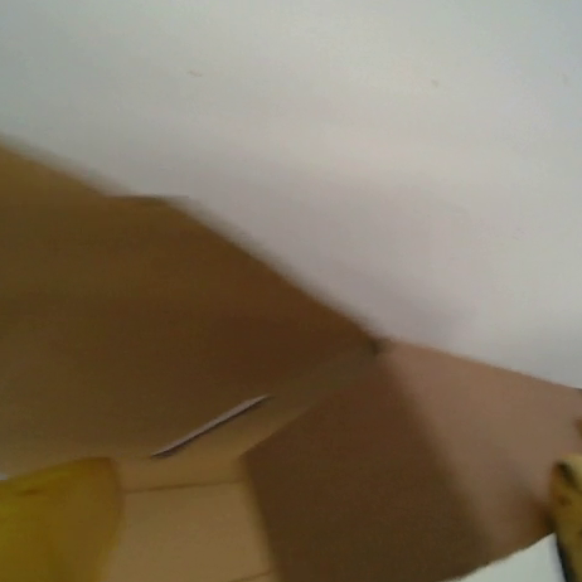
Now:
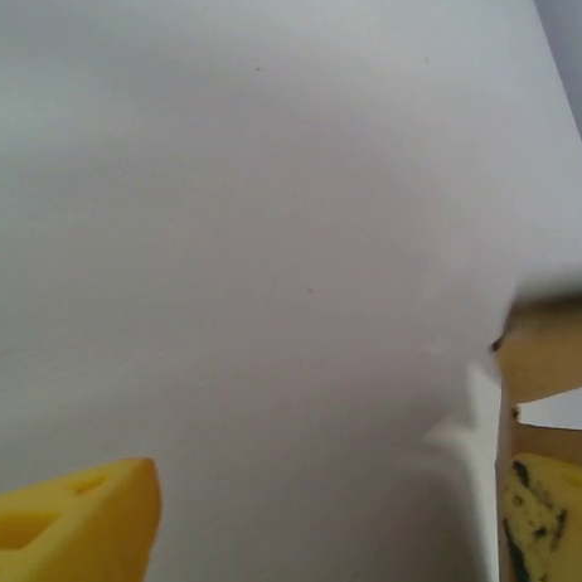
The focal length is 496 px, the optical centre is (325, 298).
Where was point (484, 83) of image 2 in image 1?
[509, 107]
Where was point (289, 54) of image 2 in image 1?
[236, 55]
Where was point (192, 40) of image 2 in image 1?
[111, 31]
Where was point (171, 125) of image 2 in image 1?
[59, 115]
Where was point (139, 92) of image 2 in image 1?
[27, 78]
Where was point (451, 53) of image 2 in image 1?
[471, 71]
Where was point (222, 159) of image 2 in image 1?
[113, 154]
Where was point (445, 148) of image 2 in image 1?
[426, 172]
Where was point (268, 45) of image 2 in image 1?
[211, 44]
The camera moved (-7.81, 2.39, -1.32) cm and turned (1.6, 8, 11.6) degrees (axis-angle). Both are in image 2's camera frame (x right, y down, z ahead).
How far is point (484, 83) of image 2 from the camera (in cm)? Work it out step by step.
In image 1: (509, 107)
Lens distortion: small
With the camera's turn undone = (509, 107) rotated by (-1.6, -8, -11.6) degrees = (394, 104)
Disparity in x = 394 − 484 = -90 px
Pixels from centre = 394 − 325 = 69 px
Depth = (focal length × move right − pixels from centre × move ahead) ÷ disparity = (496 × (-7.81) − 69 × (-1.32)) ÷ (-90) = (-3873.76 − (-91.08)) ÷ (-90) = -3782.68 ÷ (-90) = 42.0 cm
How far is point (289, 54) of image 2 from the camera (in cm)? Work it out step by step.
In image 1: (236, 55)
Lens distortion: small
With the camera's turn undone = (236, 55) rotated by (-1.6, -8, -11.6) degrees = (116, 92)
Disparity in x = 116 − 289 = -173 px
Pixels from centre = 116 − 325 = -209 px
Depth = (focal length × move right − pixels from centre × move ahead) ÷ disparity = (496 × (-7.81) − (-209) × (-1.32)) ÷ (-173) = (-3873.76 − 275.88) ÷ (-173) = -4149.64 ÷ (-173) = 24.0 cm
